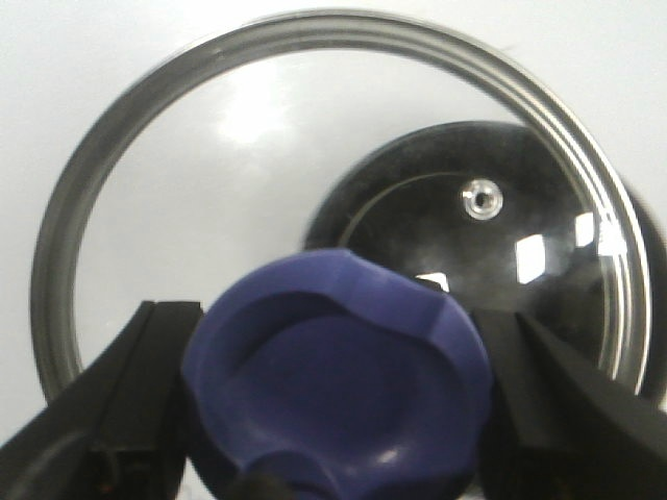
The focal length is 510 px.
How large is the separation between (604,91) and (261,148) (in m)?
0.205

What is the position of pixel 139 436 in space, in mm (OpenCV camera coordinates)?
(-28, 30, 75)

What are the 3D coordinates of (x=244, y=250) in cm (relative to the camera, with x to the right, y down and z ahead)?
(-5.6, 1.3, 31.8)

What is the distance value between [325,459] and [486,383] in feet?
0.098

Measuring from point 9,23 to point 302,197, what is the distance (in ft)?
0.724

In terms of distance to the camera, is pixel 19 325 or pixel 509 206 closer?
pixel 509 206

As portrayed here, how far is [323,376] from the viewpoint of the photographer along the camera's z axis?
0.288 feet

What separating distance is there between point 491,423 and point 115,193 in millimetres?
295

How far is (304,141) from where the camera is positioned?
1.037 ft

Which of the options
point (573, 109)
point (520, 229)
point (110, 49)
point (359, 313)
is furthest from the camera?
point (110, 49)

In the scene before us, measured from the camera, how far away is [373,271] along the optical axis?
87 millimetres

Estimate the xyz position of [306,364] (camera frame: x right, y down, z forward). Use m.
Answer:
(-0.005, 0.023, 0.088)

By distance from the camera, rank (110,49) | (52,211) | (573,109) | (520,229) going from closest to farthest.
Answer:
(52,211)
(520,229)
(573,109)
(110,49)

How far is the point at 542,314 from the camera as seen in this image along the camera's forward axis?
0.211 meters

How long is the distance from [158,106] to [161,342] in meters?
0.117

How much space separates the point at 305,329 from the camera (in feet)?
0.286

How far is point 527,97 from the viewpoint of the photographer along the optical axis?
0.670 ft

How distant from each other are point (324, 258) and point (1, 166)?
327 mm

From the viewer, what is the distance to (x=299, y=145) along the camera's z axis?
0.316 meters

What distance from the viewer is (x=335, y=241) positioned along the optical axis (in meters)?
0.249

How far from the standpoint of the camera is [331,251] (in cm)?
8.7

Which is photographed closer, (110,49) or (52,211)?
(52,211)

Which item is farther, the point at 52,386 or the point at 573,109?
the point at 573,109
